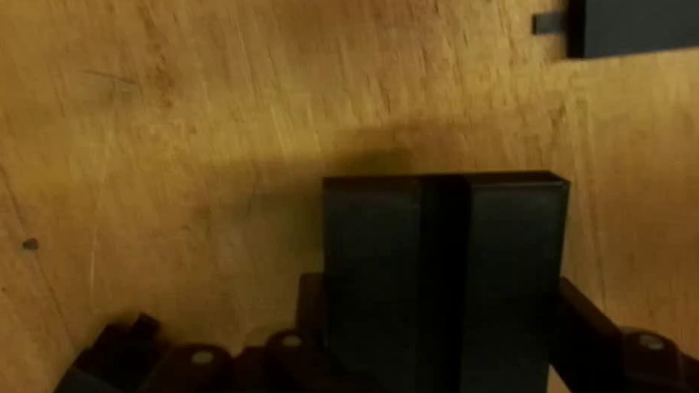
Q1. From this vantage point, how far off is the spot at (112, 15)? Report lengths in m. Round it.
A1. About 0.20 meters from the camera.

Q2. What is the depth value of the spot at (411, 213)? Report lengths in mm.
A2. About 154 millimeters from the camera.

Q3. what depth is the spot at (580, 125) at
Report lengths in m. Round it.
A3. The depth is 0.22 meters.

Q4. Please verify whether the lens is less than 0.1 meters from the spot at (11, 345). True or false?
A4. False.

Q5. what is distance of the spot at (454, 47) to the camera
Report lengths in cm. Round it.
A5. I'd estimate 21 centimeters.

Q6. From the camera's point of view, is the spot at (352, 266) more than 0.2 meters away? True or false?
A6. False.

